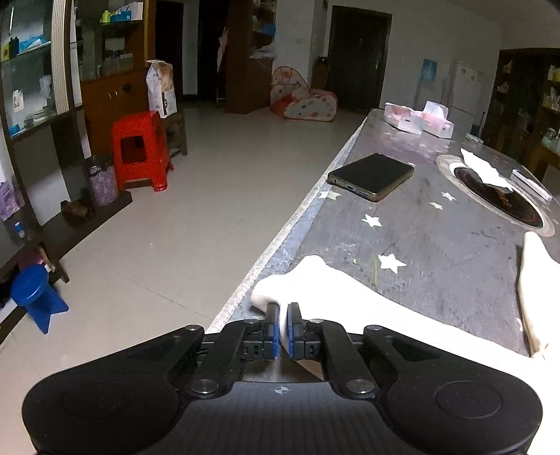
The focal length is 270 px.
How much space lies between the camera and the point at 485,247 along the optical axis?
0.829 feet

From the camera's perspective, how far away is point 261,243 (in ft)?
4.244

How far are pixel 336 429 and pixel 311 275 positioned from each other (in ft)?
0.464

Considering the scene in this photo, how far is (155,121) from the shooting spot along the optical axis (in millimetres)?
1492

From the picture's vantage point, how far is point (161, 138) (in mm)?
1633

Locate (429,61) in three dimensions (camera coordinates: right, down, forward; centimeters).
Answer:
(251.2, -287.7, 336.6)

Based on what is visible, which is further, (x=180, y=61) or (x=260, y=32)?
(x=180, y=61)

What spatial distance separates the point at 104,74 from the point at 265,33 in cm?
272.0

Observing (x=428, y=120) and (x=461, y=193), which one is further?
(x=428, y=120)

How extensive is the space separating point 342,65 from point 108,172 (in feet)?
13.872

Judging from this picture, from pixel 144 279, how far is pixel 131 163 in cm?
87.4

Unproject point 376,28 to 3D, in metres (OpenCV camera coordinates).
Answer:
(1.629, -3.476, 3.423)

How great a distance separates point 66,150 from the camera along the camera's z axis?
1.109 meters

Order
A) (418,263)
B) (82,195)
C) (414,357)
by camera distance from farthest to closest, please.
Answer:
1. (82,195)
2. (418,263)
3. (414,357)

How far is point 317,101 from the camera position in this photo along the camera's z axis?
10.365 feet

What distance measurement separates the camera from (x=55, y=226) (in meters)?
1.178

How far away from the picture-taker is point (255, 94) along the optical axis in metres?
3.532

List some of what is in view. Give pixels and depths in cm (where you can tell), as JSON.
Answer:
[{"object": "red stool", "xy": [140, 149], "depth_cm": 152.0}, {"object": "grey star-patterned table", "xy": [424, 237], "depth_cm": 25.8}, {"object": "round hob", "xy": [495, 200], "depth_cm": 38.7}, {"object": "remote", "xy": [530, 184]}, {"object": "phone", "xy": [371, 175], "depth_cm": 35.3}]
